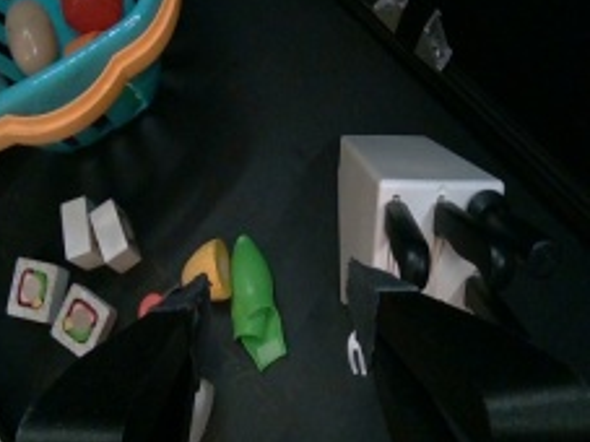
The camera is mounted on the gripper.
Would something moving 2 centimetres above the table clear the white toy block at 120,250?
no
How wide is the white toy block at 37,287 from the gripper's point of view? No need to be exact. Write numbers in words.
four centimetres
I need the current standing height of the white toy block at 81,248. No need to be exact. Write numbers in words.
four centimetres
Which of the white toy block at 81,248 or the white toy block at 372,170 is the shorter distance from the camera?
the white toy block at 372,170
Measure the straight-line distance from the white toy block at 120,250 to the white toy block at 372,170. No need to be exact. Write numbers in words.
twenty centimetres
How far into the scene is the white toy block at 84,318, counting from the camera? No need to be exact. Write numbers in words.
thirty-four centimetres
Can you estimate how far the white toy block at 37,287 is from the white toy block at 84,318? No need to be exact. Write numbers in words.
five centimetres
